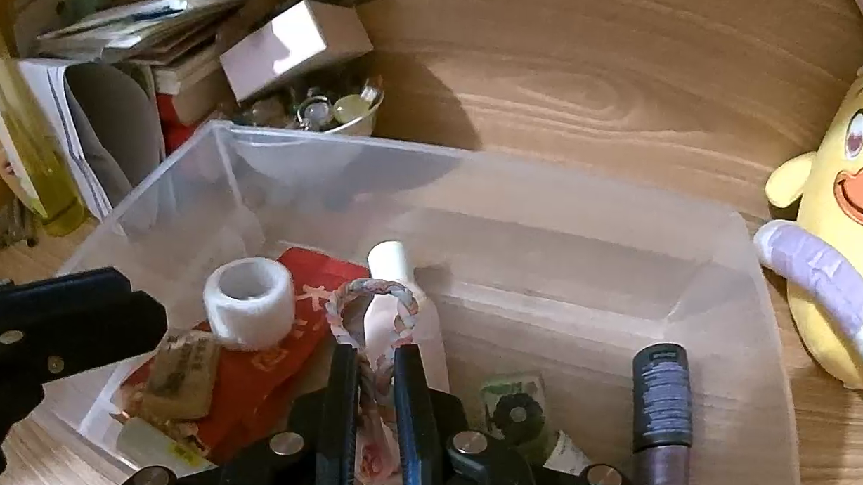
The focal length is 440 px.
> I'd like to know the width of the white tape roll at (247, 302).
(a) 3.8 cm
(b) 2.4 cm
a
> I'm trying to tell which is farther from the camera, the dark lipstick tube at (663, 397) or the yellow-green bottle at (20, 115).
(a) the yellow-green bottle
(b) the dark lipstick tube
a
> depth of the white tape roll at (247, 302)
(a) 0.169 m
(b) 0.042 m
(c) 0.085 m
a
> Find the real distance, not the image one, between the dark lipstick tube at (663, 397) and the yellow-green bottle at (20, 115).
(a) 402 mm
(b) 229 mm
a
